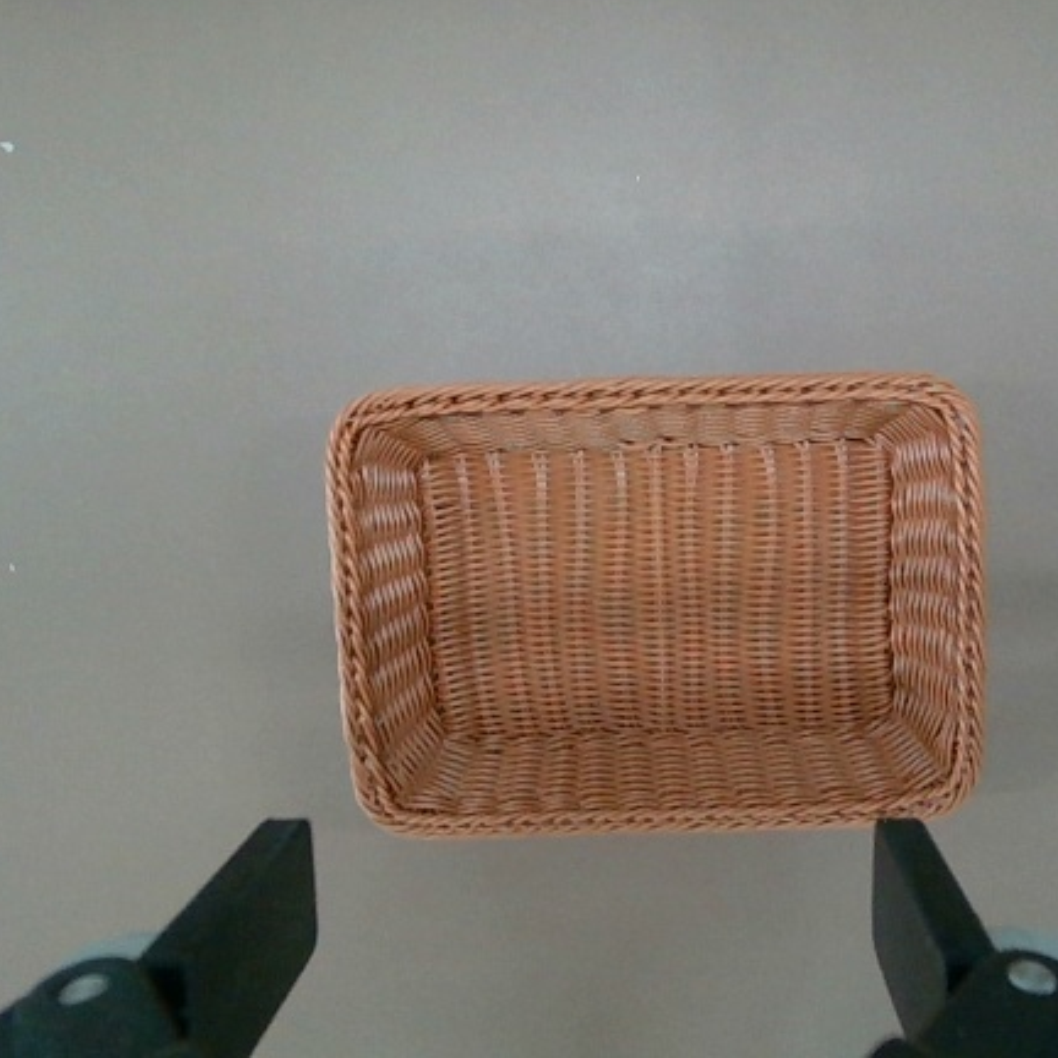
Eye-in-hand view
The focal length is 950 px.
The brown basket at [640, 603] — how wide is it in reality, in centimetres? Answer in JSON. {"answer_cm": 23.9}
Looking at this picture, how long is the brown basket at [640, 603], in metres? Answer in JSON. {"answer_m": 0.337}
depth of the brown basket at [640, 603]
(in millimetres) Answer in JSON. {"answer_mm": 558}
